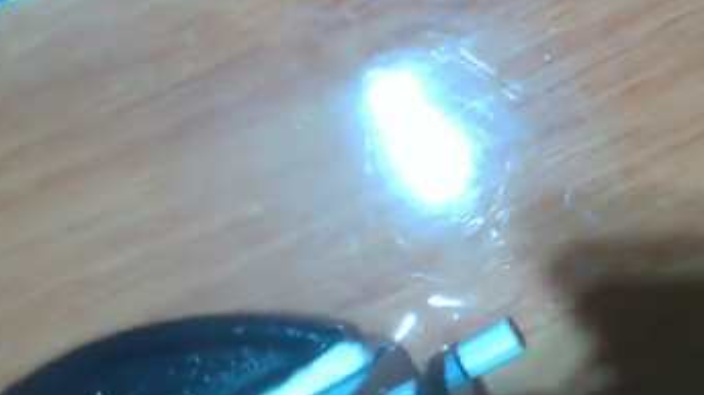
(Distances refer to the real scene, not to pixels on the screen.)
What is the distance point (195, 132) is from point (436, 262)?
0.09m

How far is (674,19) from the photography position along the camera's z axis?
10.69 inches

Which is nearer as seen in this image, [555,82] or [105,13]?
[555,82]

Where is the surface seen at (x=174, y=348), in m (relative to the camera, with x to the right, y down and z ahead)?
(-0.051, 0.044, 0.275)

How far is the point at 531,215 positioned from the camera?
0.28m

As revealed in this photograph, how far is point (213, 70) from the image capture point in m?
0.29

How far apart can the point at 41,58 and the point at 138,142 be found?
0.04 m

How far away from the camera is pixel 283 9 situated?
28.9cm

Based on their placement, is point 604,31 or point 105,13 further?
point 105,13

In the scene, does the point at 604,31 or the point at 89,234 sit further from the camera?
the point at 89,234

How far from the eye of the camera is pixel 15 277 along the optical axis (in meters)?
0.30

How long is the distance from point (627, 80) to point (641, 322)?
0.07m

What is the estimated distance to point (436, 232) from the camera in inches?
11.10

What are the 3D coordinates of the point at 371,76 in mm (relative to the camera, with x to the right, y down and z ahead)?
(6, -37, 285)

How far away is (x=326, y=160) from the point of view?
0.942ft

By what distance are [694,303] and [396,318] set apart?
0.09 m

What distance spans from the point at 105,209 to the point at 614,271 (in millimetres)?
158

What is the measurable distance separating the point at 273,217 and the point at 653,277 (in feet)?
0.39

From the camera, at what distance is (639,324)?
27.3 cm

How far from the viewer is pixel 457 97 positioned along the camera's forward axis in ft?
0.92

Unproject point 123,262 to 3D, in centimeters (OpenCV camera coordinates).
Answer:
(-7.0, 2.0, 29.6)
